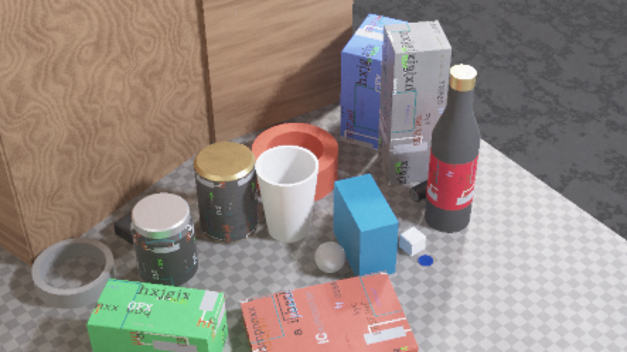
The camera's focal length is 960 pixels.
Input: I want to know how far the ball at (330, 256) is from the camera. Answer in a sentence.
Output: It's roughly 1.150 m from the lens.
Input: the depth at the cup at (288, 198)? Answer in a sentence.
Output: The camera is 1.154 m from the cup at (288, 198).
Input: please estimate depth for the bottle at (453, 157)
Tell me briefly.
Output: Close to 1.142 m.
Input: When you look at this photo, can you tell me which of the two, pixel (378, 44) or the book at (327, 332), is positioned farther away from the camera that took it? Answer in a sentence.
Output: Pixel (378, 44) sits farther back.
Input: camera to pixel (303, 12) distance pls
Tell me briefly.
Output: 1.303 m or so.
